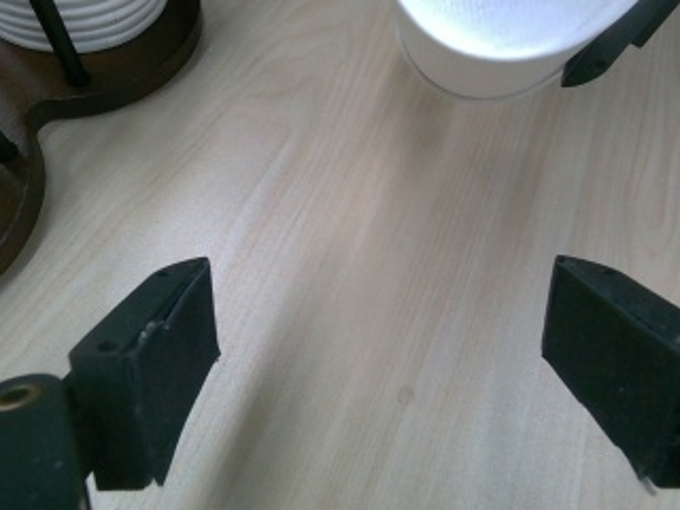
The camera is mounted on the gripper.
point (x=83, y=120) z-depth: 175 mm
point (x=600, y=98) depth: 231 mm
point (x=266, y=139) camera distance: 186 mm
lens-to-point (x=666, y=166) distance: 219 mm
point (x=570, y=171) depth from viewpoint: 208 mm
